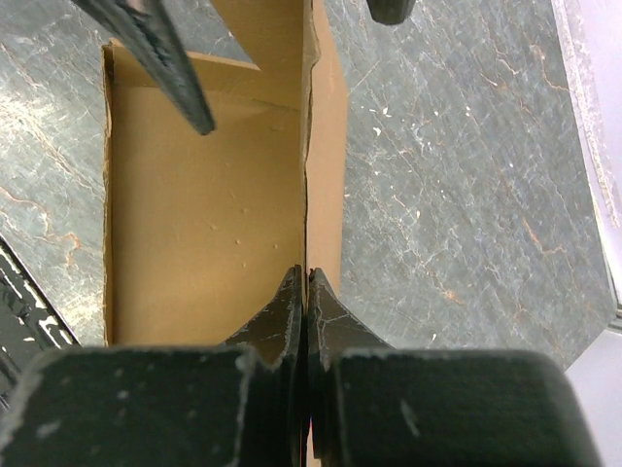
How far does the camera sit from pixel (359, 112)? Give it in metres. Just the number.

0.406

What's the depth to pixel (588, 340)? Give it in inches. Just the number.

25.5

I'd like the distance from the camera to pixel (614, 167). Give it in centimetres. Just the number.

58.1

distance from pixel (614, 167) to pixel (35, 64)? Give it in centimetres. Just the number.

74.0

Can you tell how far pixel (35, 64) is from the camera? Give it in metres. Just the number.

0.280

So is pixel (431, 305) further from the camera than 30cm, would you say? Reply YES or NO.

YES

